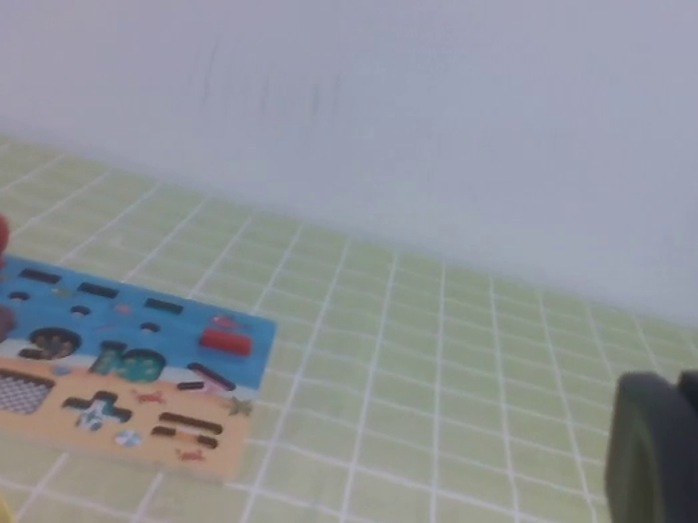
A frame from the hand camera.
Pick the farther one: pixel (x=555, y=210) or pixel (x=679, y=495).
Pixel (x=555, y=210) is further.
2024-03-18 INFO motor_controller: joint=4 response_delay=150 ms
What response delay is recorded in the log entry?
150 ms
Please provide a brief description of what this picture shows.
The picture shows a blue and beige board with a beach-like design and various cutouts, lying on a pale green surface with a grid of light lines in front of a plain pale wall.
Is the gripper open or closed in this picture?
This cannot be determined, as too little of the gripper is clearly visible.
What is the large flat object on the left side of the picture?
A colorful board with cutouts
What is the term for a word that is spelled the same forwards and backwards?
Such a word is called a palindrome.
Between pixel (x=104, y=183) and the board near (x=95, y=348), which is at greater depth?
Pixel (x=104, y=183), by depth.
